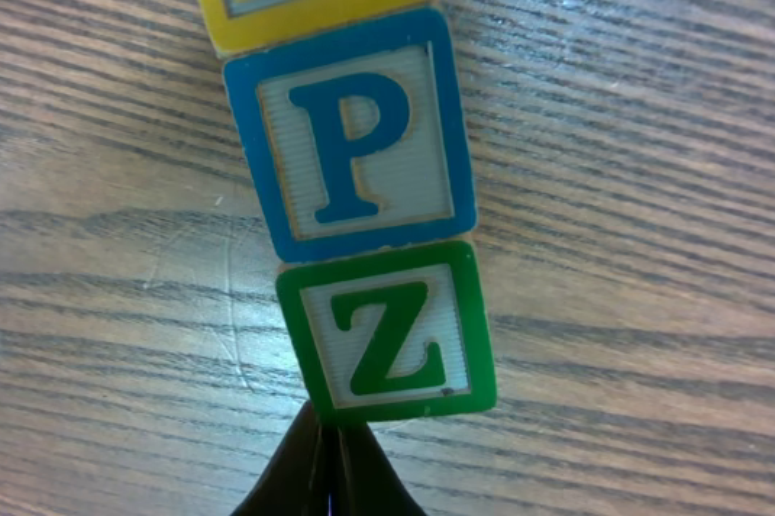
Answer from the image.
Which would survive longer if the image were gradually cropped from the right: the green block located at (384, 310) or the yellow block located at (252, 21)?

the yellow block

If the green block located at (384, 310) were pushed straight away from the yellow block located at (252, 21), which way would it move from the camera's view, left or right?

right

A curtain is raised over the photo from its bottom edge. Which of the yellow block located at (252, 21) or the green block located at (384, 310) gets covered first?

the green block

